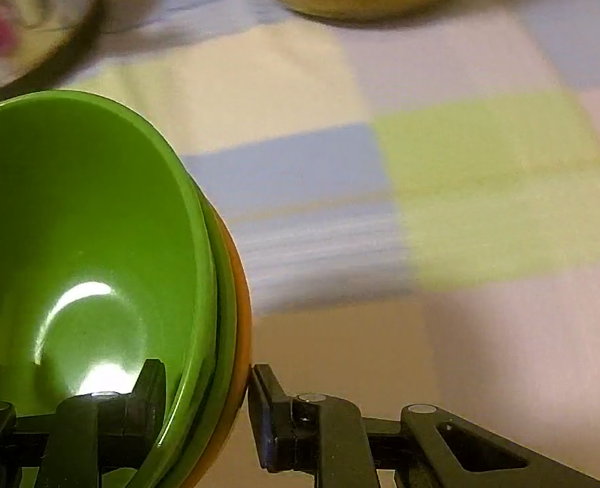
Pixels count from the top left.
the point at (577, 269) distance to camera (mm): 296
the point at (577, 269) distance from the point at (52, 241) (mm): 303
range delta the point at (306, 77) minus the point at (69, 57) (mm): -72
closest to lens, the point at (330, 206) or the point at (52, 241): point at (52, 241)
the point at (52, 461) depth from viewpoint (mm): 65
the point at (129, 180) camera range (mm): 143
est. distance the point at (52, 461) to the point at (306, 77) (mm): 395
